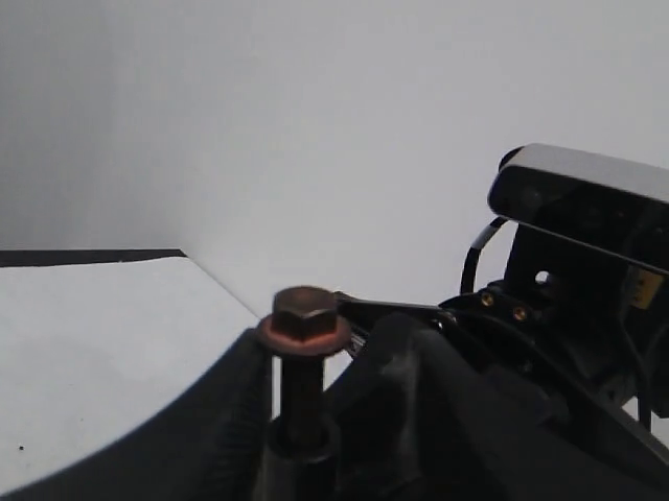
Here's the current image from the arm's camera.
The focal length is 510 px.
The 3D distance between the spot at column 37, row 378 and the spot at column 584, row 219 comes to 49.4 cm.
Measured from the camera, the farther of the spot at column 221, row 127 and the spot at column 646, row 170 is the spot at column 221, row 127.
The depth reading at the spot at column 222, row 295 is 85.8 cm.
